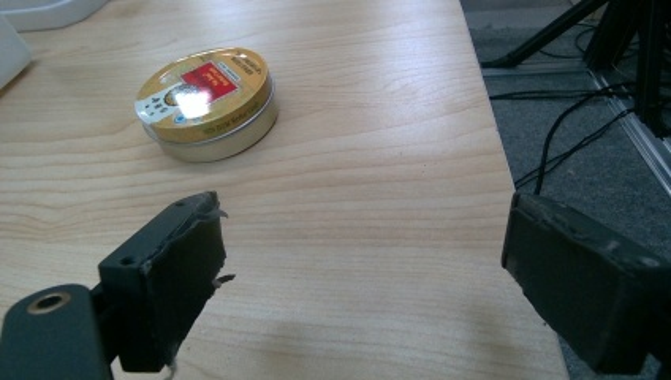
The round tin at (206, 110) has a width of 6.4 cm.
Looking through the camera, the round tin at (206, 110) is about 16.1 cm away.
